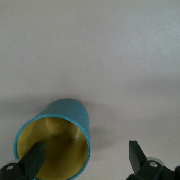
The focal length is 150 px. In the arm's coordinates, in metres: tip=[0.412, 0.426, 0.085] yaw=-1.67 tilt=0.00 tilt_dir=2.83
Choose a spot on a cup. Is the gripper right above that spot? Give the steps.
Cup: at (54, 147)
Where the gripper would land: (86, 143)
Offset right in the image ≈ -0.050 m
Offset up in the image ≈ -0.030 m
Image right, in the arm's axes = (cos(yaw), sin(yaw)) = (cos(-1.67), sin(-1.67)) = (-0.099, -0.995)
Image up, in the arm's axes = (-sin(yaw), cos(yaw)) = (0.995, -0.099)
Move = offset right × image right + offset up × image up = -0.050 × (-0.099, -0.995) + (-0.030) × (0.995, -0.099) = (-0.025, 0.053) m
Goal = tip + move = (0.412, 0.426) + (-0.025, 0.053) = (0.387, 0.479) m
Distance to move = √((-0.025)² + 0.053²) = 0.059 m
Lined up (within 0.02 m)? 0.059 ≥ 0.02, so no
